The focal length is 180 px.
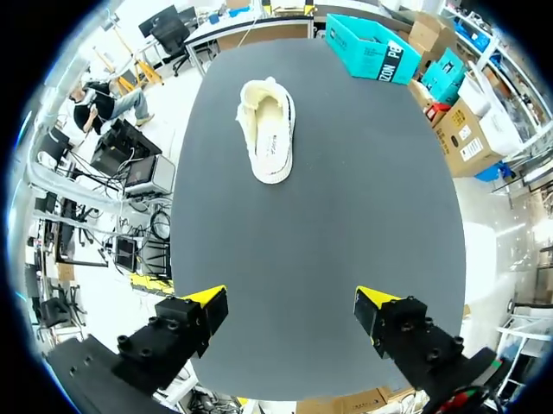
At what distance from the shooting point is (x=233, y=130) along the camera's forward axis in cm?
37.8

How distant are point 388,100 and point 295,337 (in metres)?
0.634

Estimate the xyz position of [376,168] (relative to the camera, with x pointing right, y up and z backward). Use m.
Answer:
(0.185, 0.108, -0.340)

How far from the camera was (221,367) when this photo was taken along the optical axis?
0.271 metres

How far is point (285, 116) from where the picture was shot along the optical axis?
0.295 metres

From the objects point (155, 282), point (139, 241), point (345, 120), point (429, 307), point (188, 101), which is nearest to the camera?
point (429, 307)

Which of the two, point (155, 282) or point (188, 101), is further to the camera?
point (188, 101)

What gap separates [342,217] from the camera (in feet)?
1.063

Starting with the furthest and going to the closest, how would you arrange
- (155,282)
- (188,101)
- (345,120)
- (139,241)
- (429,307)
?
(188,101) → (155,282) → (139,241) → (345,120) → (429,307)

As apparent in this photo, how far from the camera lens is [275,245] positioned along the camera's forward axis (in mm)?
321

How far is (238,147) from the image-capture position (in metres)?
0.367

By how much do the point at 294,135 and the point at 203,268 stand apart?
13.16 inches

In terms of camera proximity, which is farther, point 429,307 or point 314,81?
point 314,81

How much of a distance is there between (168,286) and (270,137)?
121.0 centimetres

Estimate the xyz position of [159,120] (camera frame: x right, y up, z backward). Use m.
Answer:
(-1.506, 1.163, -1.478)

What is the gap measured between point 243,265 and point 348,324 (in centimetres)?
22.7

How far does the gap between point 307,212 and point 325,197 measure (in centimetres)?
4.6

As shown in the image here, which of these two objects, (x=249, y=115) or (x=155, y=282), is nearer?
(x=249, y=115)

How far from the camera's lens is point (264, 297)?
30.3 centimetres

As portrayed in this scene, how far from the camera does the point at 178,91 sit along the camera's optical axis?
156.9 cm

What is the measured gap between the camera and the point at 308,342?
0.281 m

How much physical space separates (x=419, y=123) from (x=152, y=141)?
219.1cm

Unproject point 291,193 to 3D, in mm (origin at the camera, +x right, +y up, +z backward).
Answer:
(6, 49, -339)
